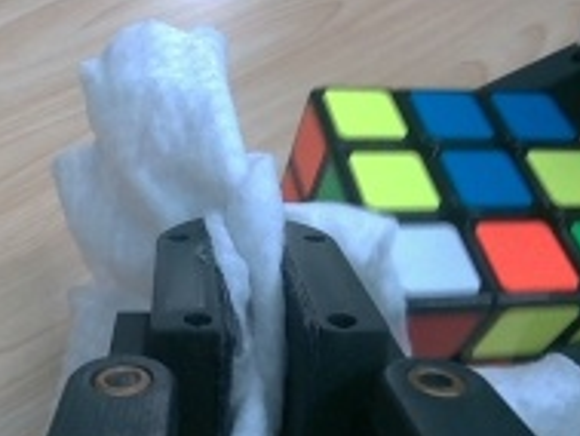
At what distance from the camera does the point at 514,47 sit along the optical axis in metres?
0.31

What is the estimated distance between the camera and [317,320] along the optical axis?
0.08 metres

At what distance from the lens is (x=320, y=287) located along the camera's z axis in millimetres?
85

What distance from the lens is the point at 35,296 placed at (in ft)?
0.59

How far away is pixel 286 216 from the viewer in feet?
0.34

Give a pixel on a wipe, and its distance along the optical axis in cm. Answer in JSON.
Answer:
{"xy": [164, 118], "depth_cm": 10.3}

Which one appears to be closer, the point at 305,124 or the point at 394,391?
the point at 394,391

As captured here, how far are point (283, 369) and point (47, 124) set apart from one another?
0.556ft

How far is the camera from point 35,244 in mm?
191

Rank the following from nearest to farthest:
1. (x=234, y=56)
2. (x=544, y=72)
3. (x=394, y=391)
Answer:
1. (x=394, y=391)
2. (x=544, y=72)
3. (x=234, y=56)

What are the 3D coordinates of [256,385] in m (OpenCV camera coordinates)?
(-0.005, 0.022, 0.086)

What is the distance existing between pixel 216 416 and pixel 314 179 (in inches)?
2.81

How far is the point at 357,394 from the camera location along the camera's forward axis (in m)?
0.08

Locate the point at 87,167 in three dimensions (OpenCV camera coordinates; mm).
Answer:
(-38, -10, 121)

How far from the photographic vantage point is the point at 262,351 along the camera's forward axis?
3.47 inches

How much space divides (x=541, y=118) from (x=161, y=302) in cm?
10.2

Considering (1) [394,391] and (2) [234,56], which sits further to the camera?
(2) [234,56]

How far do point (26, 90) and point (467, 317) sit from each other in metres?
0.18
